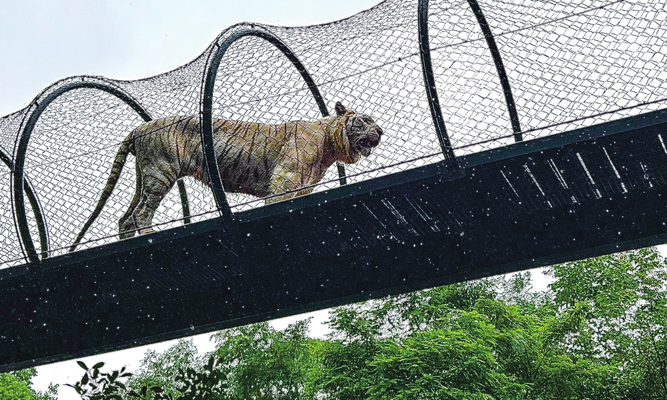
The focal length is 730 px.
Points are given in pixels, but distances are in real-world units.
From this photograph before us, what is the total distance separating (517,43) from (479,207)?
895 mm

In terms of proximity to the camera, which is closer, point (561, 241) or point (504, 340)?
point (561, 241)

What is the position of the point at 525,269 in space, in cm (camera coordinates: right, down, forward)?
(90, 33, 341)

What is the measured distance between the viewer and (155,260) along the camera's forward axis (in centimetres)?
350

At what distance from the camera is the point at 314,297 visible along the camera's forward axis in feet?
11.7

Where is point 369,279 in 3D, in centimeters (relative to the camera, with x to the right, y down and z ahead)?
(17, 38, 351)

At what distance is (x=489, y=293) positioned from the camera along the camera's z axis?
1798 cm

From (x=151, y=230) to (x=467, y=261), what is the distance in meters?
1.91

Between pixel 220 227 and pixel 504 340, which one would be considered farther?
pixel 504 340

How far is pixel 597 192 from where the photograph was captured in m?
3.14

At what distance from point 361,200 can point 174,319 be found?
130cm

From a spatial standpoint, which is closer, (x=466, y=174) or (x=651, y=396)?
(x=466, y=174)

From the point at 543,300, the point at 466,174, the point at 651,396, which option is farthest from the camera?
the point at 543,300

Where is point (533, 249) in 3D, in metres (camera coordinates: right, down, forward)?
(0.90, 0.22, 3.27)

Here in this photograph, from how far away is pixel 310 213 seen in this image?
10.6ft

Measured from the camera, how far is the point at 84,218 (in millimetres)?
4219

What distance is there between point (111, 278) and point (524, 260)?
6.61 feet

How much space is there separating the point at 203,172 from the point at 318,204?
1.08 metres

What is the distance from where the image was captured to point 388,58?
3.77m

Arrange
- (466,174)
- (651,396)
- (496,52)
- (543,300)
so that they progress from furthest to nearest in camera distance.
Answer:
(543,300)
(651,396)
(496,52)
(466,174)

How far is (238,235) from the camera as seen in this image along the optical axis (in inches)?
131

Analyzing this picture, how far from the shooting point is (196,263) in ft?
11.6

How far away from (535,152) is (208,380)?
1527 mm
